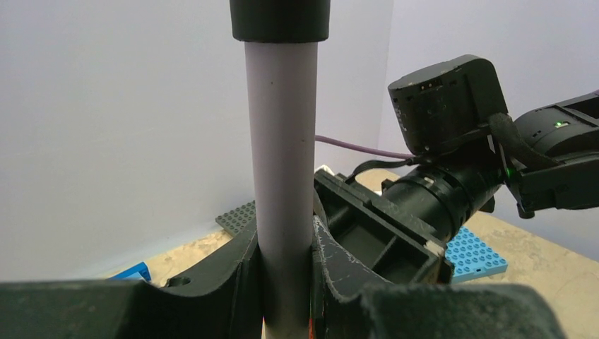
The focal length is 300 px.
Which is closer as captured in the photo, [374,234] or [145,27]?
[374,234]

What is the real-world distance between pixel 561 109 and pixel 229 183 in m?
0.582

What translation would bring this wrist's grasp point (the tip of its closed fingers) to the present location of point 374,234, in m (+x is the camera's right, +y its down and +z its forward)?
(0.049, 0.012, 0.028)

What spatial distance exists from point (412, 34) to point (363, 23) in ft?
0.445

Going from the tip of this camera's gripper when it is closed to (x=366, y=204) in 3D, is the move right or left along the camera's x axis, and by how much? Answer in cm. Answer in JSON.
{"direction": "right", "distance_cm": 4.6}

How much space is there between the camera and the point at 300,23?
2.86 inches

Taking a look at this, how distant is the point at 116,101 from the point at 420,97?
484 mm

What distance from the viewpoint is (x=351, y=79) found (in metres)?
0.807

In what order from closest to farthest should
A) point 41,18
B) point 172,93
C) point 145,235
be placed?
point 41,18 → point 172,93 → point 145,235

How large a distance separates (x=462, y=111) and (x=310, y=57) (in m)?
0.170

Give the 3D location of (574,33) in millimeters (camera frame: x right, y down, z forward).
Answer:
(485, -248, 540)

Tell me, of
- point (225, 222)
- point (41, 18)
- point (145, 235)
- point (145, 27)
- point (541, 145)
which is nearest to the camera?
point (541, 145)

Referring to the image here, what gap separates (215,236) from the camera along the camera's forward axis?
64.8 cm

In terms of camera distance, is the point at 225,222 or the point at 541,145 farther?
the point at 225,222

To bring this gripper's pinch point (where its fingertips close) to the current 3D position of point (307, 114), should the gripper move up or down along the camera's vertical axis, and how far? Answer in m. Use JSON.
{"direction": "up", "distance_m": 0.040}

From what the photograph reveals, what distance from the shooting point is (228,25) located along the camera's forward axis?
0.562m

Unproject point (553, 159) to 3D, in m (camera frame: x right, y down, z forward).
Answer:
(0.161, -0.008, 0.194)

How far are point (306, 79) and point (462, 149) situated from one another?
193mm

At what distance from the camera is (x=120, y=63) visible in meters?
0.477

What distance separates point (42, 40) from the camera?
413mm

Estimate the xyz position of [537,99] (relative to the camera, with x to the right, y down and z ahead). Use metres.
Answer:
(0.471, -0.147, 0.606)

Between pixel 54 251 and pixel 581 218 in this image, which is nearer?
pixel 54 251

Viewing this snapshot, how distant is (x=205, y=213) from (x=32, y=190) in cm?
29.0

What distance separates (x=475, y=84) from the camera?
0.204 meters

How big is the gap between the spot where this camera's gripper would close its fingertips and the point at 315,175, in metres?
0.064

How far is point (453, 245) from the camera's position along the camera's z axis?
59.4 centimetres

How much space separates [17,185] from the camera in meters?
0.448
